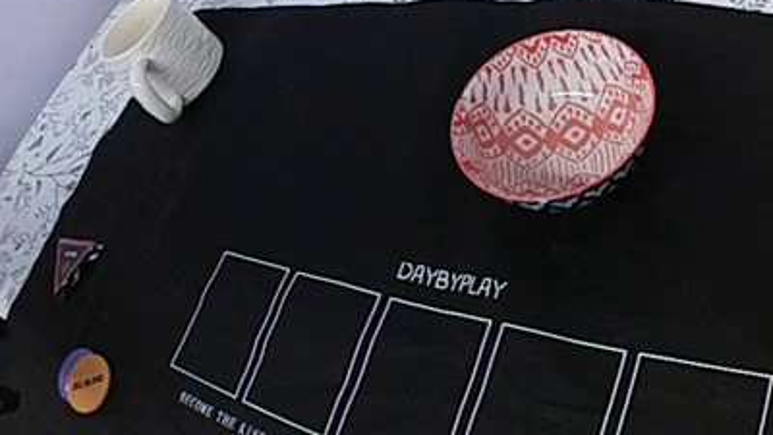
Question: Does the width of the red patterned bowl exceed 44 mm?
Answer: yes

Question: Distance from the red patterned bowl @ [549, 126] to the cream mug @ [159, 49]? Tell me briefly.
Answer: About 362 mm apart.

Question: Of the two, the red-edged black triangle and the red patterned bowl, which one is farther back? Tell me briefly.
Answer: The red-edged black triangle, I'd say.

